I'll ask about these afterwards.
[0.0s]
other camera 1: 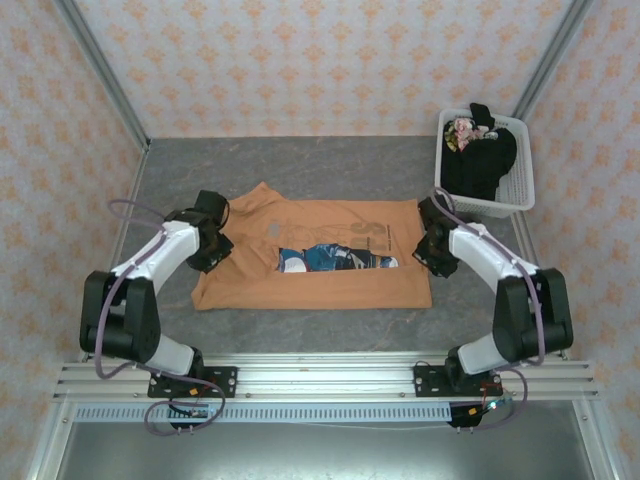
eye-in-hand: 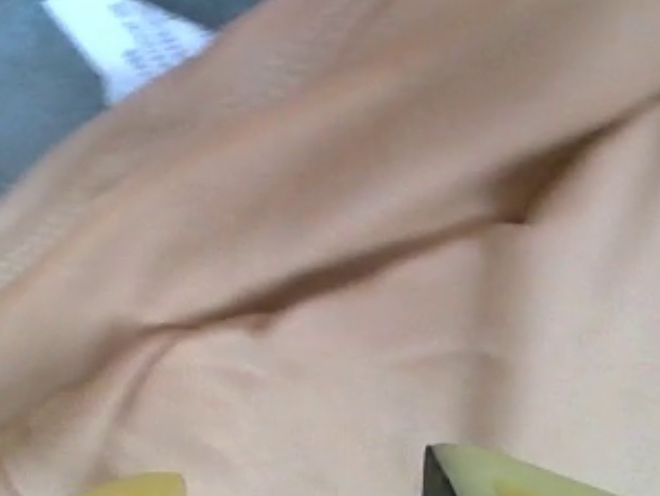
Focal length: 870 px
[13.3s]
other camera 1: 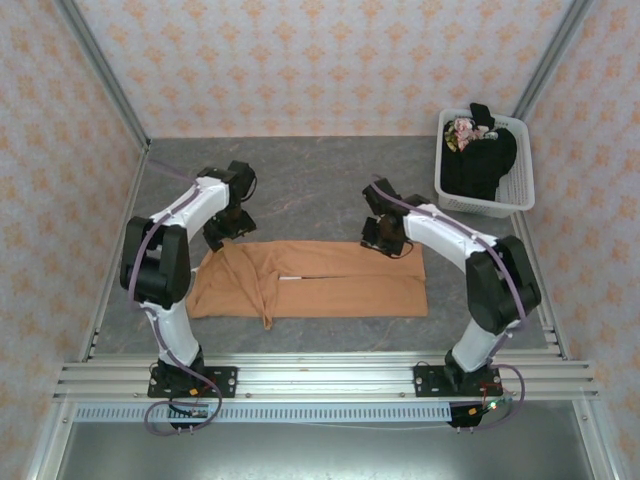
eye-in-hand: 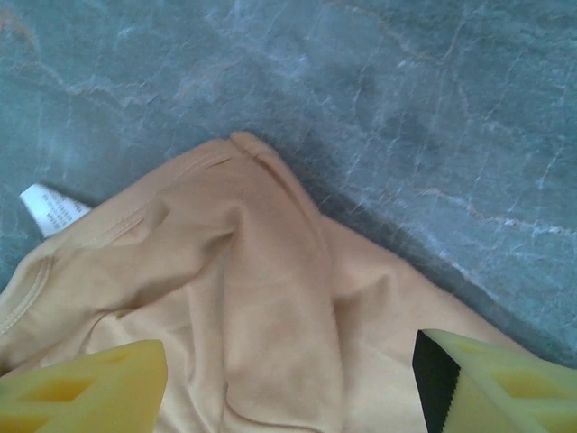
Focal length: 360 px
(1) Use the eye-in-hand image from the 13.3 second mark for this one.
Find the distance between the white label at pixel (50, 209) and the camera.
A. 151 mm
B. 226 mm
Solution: A.
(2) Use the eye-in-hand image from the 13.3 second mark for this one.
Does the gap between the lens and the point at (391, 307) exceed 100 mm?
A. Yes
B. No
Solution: A.
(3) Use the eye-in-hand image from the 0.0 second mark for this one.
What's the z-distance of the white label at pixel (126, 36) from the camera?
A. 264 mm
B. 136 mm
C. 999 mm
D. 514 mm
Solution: B.
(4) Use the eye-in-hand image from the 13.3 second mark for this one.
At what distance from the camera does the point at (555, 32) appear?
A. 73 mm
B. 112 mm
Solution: B.
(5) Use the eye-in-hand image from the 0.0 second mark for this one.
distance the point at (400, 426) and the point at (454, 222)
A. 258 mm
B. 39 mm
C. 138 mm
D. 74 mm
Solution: B.
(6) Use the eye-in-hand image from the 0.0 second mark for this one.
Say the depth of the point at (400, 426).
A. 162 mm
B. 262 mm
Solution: A.
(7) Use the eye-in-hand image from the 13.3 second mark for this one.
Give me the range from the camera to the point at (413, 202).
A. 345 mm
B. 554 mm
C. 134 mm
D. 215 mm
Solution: C.
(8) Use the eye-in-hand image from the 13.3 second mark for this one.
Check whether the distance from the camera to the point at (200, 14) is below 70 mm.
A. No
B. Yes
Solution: A.
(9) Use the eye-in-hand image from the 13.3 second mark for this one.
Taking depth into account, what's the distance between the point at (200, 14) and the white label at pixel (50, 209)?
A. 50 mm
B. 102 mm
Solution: B.
